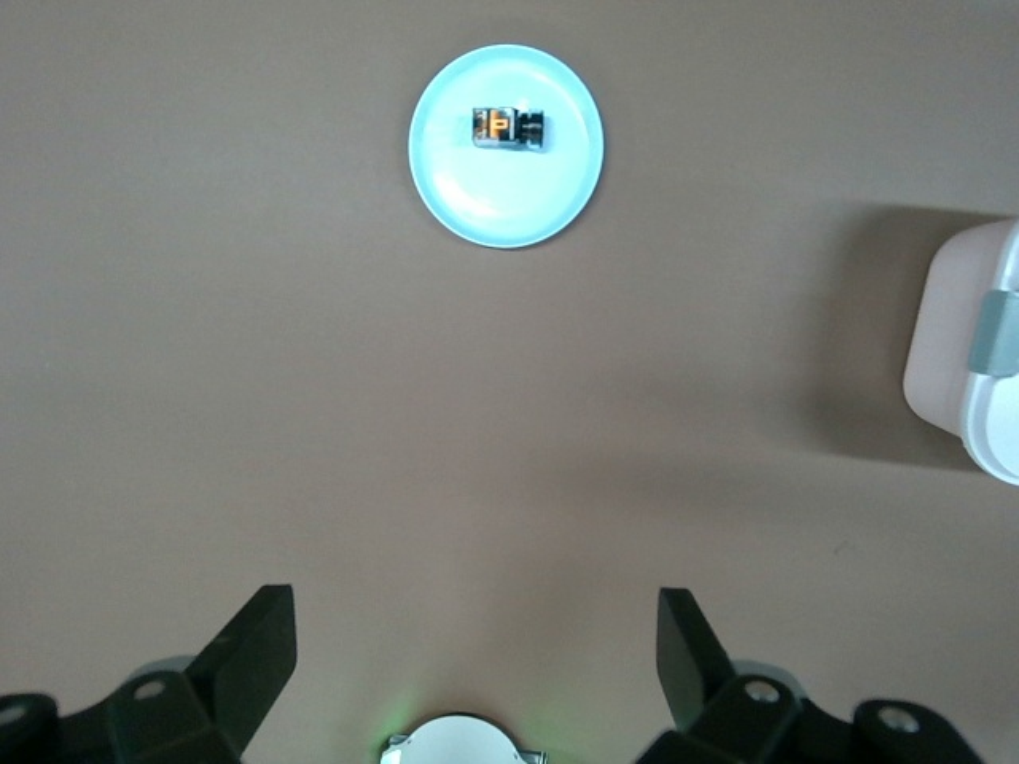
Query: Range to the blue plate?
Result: That's 0.608m.
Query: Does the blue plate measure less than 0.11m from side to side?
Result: No
